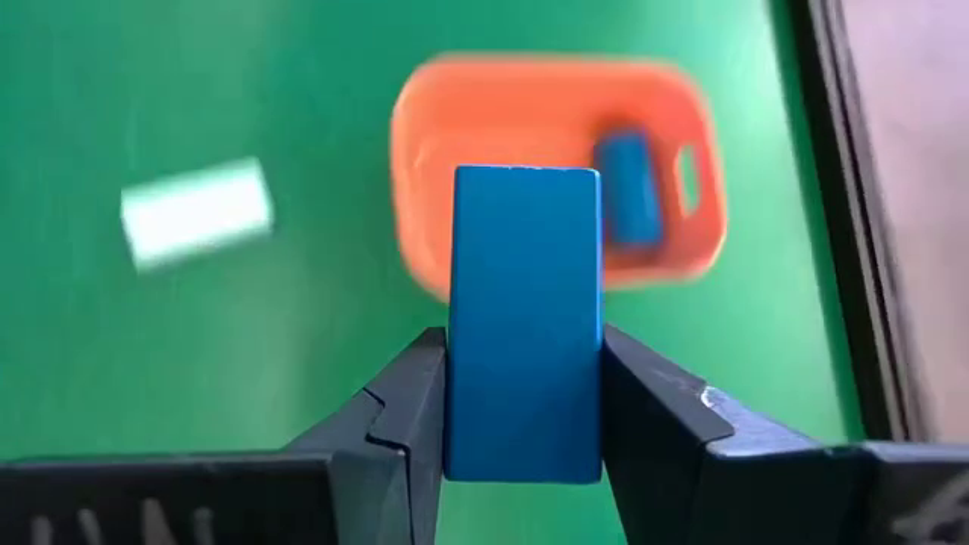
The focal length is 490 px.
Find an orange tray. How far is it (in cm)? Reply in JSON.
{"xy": [489, 111], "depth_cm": 24.2}
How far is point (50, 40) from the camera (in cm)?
23.3
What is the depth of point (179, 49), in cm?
24.5
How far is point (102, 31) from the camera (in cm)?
23.8
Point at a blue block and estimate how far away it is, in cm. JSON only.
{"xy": [526, 259], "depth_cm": 9.4}
